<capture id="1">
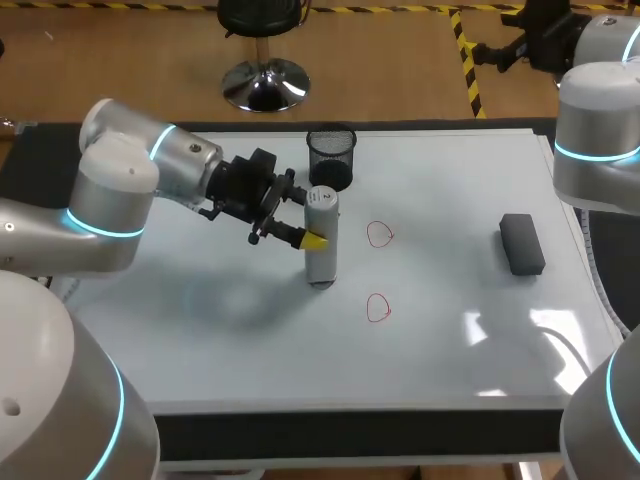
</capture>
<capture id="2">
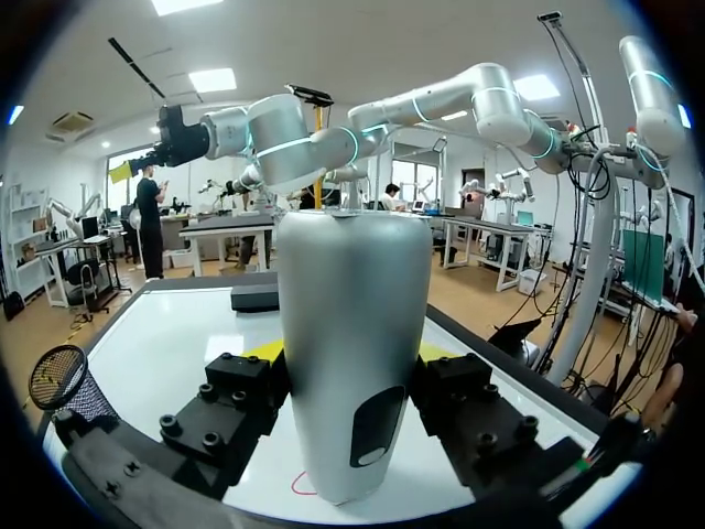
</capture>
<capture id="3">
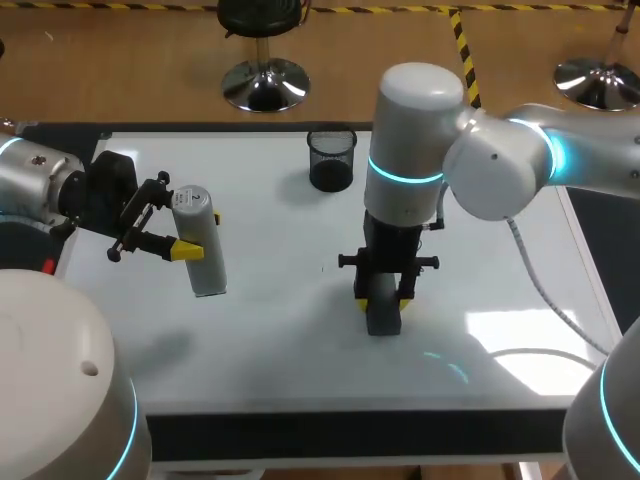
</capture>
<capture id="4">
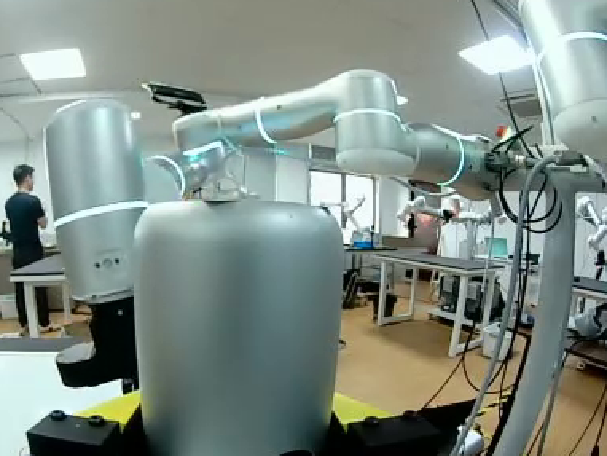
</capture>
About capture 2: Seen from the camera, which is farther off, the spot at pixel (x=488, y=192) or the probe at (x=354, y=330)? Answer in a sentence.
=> It would be the spot at pixel (x=488, y=192).
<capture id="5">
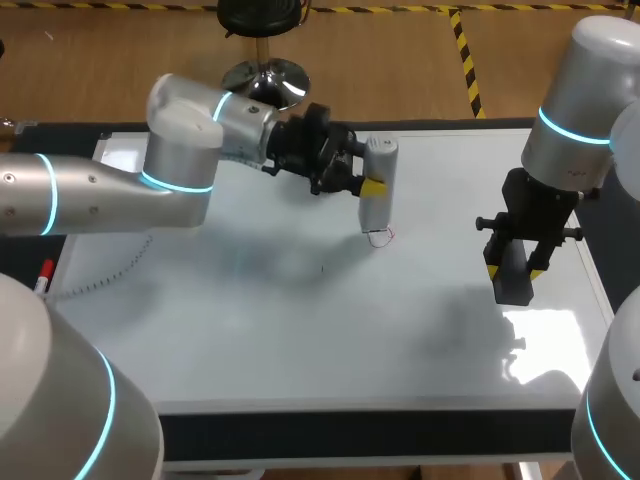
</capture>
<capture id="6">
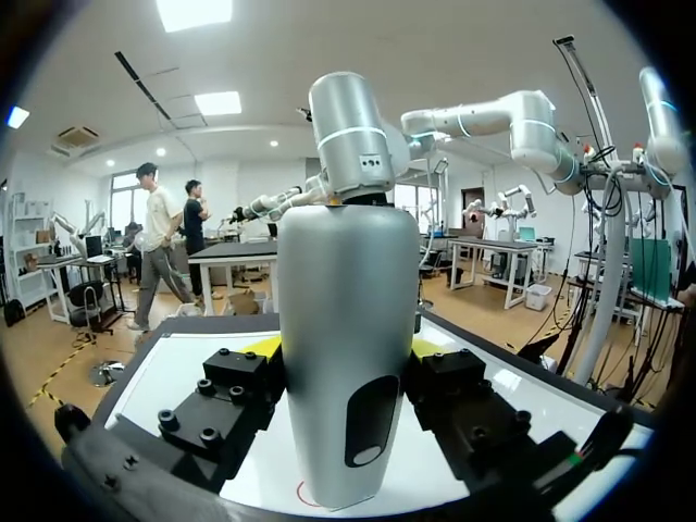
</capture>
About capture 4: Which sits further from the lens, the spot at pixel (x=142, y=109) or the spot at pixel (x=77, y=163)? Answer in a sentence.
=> My answer is the spot at pixel (x=142, y=109).
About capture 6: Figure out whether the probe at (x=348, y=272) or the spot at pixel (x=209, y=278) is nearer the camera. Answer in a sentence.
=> I'd say the probe at (x=348, y=272).
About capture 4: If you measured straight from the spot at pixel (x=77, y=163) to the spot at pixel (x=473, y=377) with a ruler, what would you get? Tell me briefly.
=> Roughly 2.68 metres in a straight line.
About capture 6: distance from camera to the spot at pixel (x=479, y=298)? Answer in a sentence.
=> Its depth is about 2.72 metres.
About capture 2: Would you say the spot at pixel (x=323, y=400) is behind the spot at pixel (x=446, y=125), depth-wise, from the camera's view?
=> No.
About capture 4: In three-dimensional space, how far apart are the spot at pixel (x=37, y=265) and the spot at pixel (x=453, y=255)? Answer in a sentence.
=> They're about 5.96 metres apart.
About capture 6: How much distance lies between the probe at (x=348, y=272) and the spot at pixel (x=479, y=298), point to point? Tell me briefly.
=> Best guess: 3.25 metres.
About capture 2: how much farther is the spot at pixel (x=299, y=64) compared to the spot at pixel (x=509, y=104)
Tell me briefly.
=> Approximately 1.72 metres.
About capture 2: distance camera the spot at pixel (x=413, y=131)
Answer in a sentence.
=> The depth is 4.85 metres.
